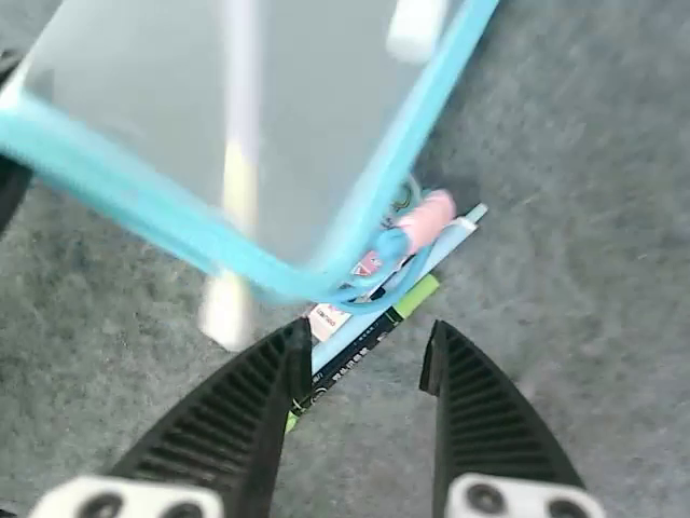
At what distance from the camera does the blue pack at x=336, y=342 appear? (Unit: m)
approx. 0.242 m
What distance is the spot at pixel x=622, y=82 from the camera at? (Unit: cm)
approx. 23.2 cm
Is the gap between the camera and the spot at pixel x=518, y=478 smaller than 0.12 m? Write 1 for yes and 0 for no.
1
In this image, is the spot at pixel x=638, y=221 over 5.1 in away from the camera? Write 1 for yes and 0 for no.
1
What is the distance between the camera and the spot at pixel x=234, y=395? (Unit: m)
approx. 0.099 m
